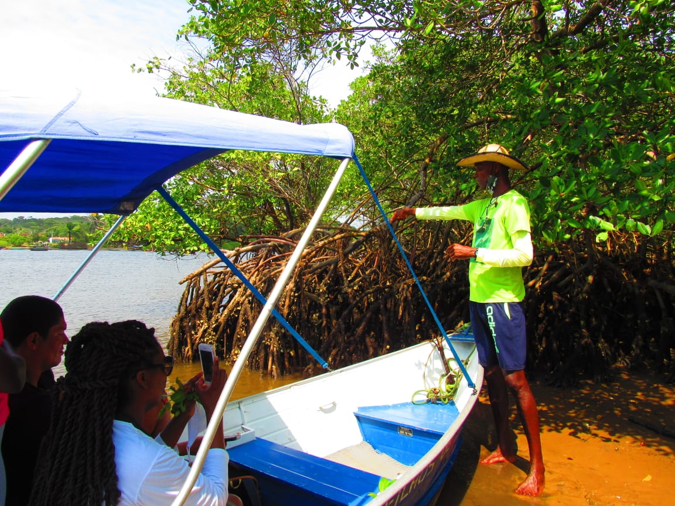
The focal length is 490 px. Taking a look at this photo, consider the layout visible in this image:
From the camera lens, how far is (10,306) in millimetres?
1837

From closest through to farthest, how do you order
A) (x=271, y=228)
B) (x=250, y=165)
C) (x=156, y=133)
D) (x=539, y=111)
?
(x=156, y=133), (x=539, y=111), (x=250, y=165), (x=271, y=228)

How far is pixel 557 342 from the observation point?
561 cm

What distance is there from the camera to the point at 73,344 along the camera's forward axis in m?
1.45

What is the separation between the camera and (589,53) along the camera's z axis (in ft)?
10.7

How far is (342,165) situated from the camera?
6.46 ft

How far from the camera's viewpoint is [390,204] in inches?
278

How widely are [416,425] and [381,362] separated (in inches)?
31.1

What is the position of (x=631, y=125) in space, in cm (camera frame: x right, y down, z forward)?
(193, -84, 323)

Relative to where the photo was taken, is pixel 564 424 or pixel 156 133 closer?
pixel 156 133

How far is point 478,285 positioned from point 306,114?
19.6ft

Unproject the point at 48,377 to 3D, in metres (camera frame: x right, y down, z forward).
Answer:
(-1.22, 0.53, 2.08)

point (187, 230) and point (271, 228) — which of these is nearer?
point (187, 230)

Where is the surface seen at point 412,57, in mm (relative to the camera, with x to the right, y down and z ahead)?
(764, -2005, 5043)

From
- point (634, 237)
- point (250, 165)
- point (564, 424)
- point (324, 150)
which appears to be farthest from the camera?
point (250, 165)

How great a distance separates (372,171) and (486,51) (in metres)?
2.35

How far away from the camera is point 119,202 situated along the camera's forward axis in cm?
289

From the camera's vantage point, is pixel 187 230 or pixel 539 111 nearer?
pixel 539 111

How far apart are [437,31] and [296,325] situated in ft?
13.4

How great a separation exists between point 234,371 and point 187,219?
5.17 ft

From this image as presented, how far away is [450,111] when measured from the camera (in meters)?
4.74

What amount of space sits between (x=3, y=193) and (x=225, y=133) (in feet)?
2.15

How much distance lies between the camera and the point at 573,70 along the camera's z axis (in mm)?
3711
